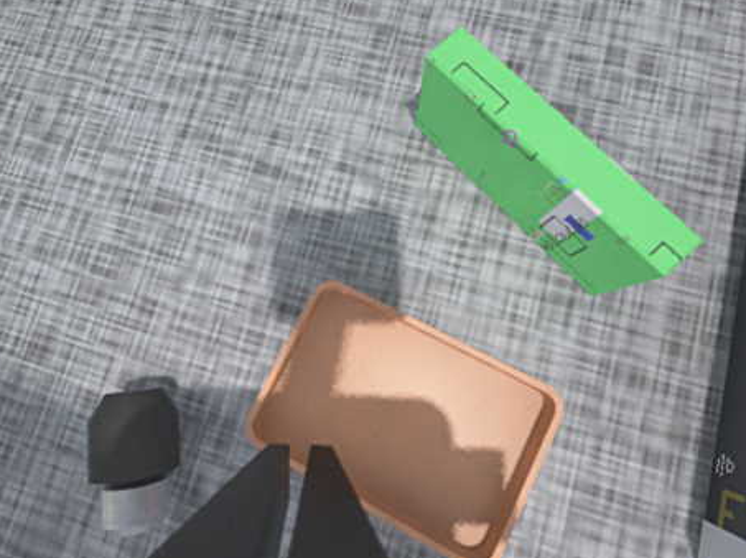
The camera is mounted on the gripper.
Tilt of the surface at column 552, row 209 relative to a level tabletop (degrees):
90°
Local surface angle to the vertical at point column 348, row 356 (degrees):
90°
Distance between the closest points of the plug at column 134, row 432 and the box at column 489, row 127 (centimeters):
10.9cm
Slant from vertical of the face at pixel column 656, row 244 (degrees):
90°
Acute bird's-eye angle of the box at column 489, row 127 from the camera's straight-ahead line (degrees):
38°
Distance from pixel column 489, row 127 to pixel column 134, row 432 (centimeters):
11.7cm
